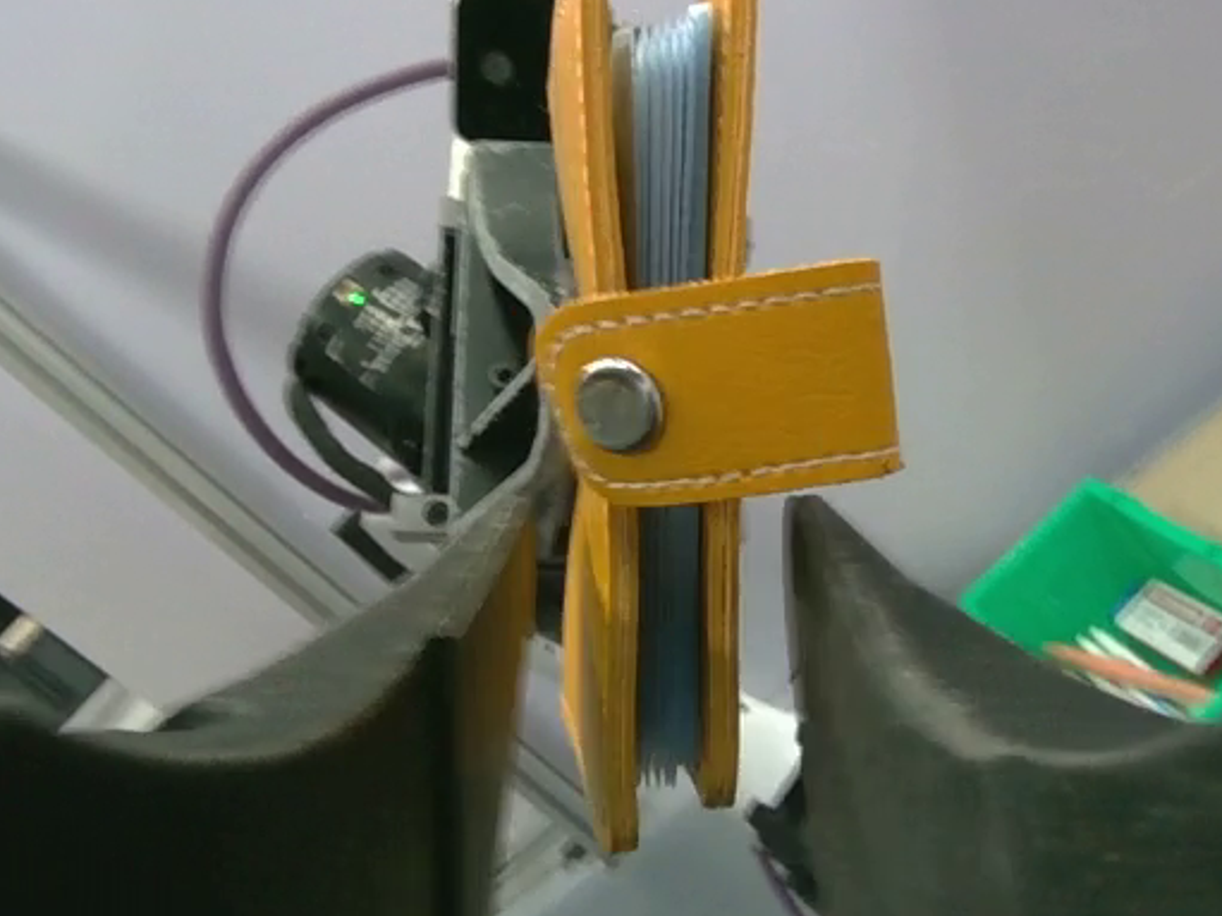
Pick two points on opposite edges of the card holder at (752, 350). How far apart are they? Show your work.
Real size ≈ 3.4 cm
Edge pixels: (550, 405), (891, 375)
Size in pixels = √((891 - 550)² + (405 - 375)²) = 342 px
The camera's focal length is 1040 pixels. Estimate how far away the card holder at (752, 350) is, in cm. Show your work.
Distance = focal length · real size / size in pixels = 1040 · 3.4 / 342 = 10.3 cm
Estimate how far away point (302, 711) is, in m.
0.073
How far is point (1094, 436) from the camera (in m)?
0.805
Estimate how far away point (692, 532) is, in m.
0.117
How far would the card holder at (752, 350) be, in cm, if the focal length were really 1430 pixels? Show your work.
Distance = focal length · real size / size in pixels = 1430 · 3.4 / 342 = 14.2 cm
